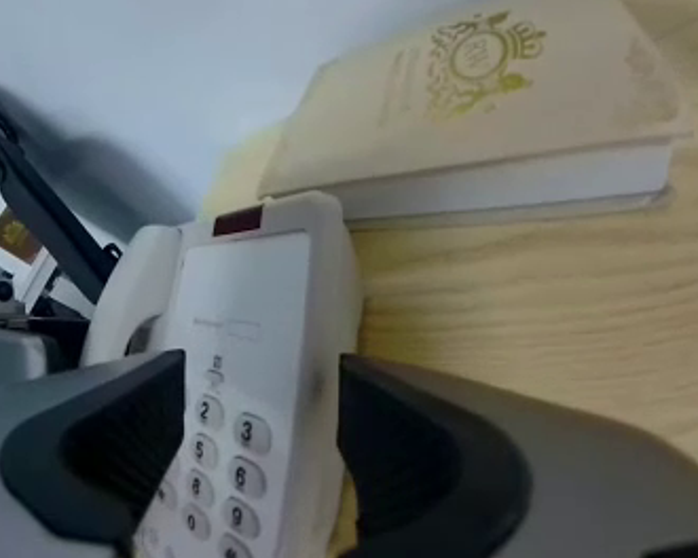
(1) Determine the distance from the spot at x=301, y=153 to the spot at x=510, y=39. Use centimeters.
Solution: 14.3 centimeters
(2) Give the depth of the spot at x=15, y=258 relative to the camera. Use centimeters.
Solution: 82.0 centimeters
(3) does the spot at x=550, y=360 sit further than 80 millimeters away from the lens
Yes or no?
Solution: Yes
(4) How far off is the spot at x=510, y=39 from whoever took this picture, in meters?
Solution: 0.140 meters
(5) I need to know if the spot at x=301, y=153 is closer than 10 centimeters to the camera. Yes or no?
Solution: No
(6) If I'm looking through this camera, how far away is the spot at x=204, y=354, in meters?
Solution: 0.146 meters
